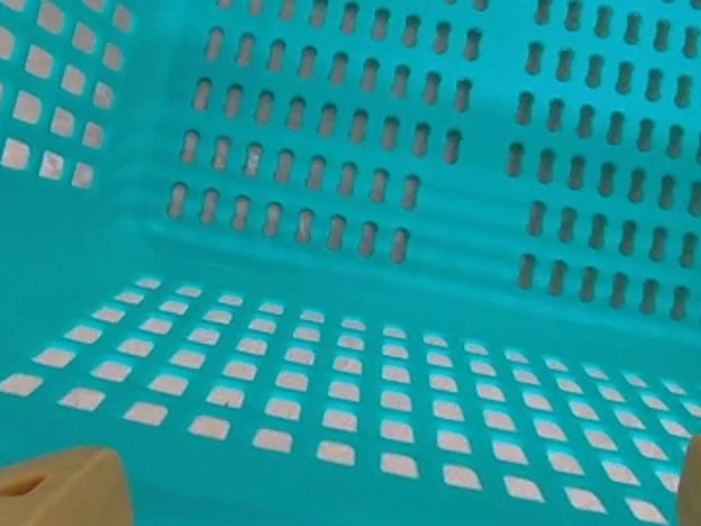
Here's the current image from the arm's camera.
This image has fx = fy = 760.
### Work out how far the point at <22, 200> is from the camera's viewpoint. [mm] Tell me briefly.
169 mm or so.

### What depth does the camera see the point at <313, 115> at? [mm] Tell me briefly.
Looks like 210 mm.

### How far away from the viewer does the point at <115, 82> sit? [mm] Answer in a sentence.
It's roughly 197 mm from the lens.

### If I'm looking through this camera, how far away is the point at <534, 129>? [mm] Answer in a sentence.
Its depth is about 211 mm.

